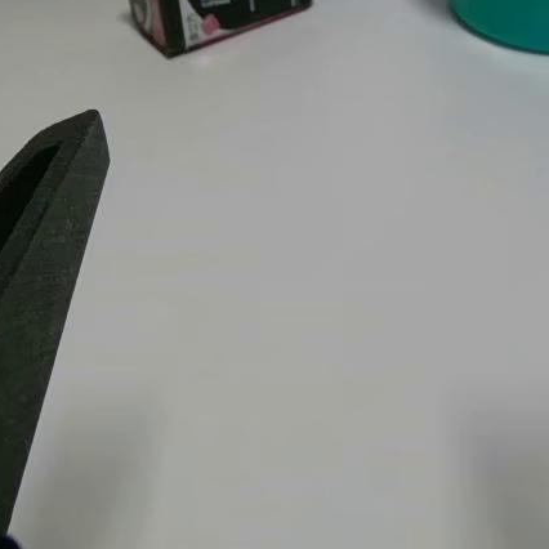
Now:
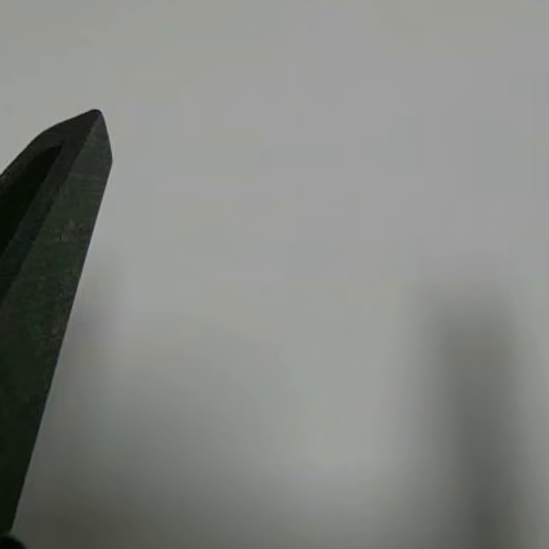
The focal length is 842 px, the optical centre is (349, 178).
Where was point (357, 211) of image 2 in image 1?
[405, 294]
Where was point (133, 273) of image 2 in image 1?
[207, 358]
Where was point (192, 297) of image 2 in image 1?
[260, 374]
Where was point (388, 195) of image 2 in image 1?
[432, 279]
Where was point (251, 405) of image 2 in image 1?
[317, 462]
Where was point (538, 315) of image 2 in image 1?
out of view
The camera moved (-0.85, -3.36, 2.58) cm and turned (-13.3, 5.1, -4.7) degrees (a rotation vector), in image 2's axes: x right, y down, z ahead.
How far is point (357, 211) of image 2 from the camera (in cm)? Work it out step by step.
Match in image 1: (405, 294)
Lens distortion: small
With the camera's turn undone = (405, 294) rotated by (13.3, -5.1, 4.7) degrees = (328, 99)
Parallax in y = 99 - 211 = -112 px
Pixels from centre = 99 - 178 = -79 px
Depth = (focal length * move down - pixels from centre * move ahead) / parallax = (842 * (-3.36) - (-79) * 2.58) / (-112) = (-2829.12 - (-203.82)) / (-112) = -2625.3 / (-112) = 23.4 cm
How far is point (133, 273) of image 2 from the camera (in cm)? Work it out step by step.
Match in image 1: (207, 358)
Lens distortion: small
With the camera's turn undone = (207, 358) rotated by (13.3, -5.1, 4.7) degrees = (126, 146)
Parallax in y = 146 - 273 = -127 px
Pixels from centre = 146 - 178 = -32 px
Depth = (focal length * move down - pixels from centre * move ahead) / parallax = (842 * (-3.36) - (-32) * 2.58) / (-127) = (-2829.12 - (-82.56)) / (-127) = -2746.56 / (-127) = 21.6 cm
